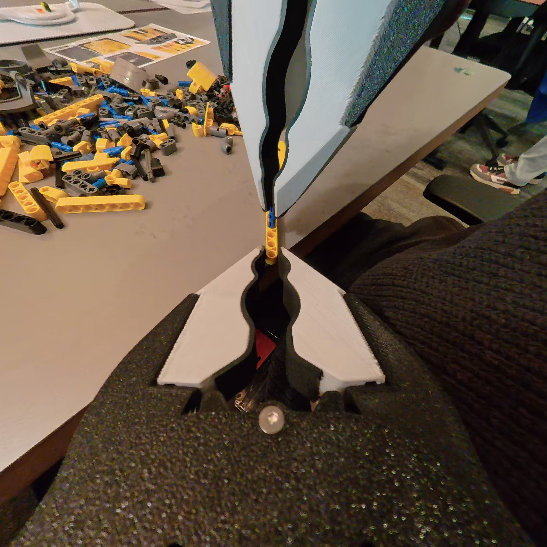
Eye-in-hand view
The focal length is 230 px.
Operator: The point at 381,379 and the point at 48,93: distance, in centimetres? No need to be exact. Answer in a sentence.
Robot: Measured point to point, the point at 381,379 and the point at 48,93 are 38 centimeters apart.
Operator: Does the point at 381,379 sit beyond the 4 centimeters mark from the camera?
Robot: Yes
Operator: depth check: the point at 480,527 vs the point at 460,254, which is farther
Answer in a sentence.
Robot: For the point at 480,527 versus the point at 460,254, the deeper object is the point at 460,254.
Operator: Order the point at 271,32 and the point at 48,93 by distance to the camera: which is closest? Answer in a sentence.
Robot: Comparing the point at 271,32 with the point at 48,93, the nearer to the camera is the point at 271,32.
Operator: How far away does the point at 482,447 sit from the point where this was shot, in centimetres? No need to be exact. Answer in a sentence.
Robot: The point at 482,447 lies at roughly 7 centimeters from the camera.
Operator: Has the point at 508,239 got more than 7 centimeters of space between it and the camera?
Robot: Yes
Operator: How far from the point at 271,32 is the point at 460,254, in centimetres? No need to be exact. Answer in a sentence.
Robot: The actual distance between the point at 460,254 and the point at 271,32 is close to 13 centimeters.
